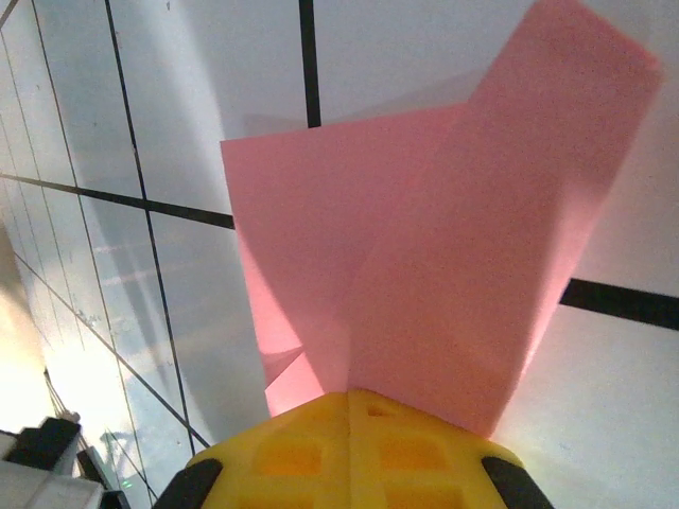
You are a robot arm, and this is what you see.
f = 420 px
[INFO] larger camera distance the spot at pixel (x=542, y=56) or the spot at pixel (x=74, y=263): The spot at pixel (x=74, y=263)
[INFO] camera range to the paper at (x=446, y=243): 0.07 m
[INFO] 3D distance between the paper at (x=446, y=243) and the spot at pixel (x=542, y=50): 0.03 m
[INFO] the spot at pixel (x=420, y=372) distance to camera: 0.08 m
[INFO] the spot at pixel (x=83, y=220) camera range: 0.23 m
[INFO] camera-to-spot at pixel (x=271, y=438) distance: 0.07 m
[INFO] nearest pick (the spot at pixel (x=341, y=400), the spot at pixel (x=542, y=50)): The spot at pixel (x=542, y=50)
